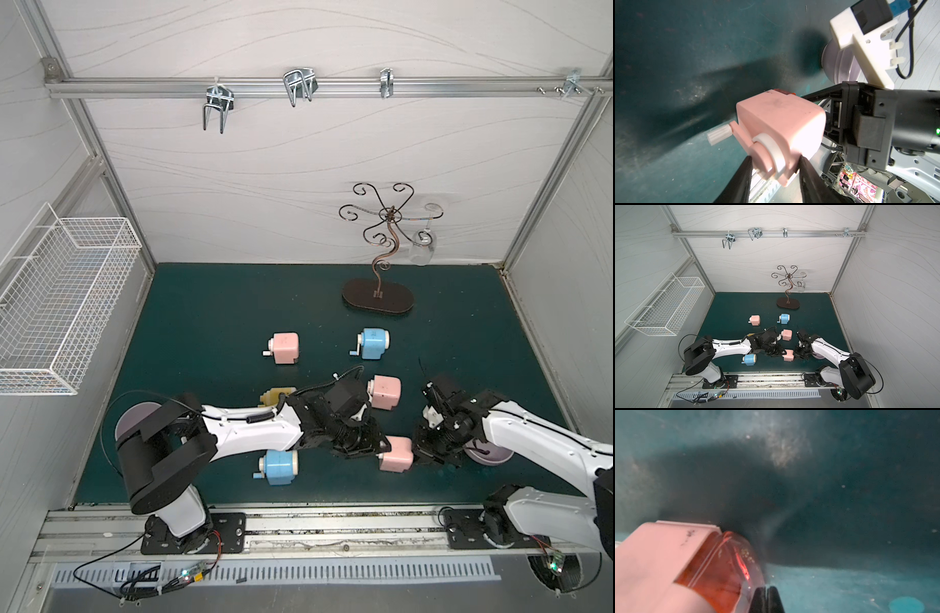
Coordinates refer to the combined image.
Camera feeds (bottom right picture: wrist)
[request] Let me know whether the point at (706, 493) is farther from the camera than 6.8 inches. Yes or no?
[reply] No
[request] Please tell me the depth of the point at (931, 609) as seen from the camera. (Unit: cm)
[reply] 9.8 centimetres
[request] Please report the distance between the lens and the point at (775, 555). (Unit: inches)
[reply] 4.1 inches
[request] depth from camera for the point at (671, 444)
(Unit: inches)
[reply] 3.1 inches
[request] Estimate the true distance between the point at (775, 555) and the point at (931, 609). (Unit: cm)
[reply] 7.2 centimetres
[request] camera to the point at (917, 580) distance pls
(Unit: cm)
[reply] 9.0 centimetres
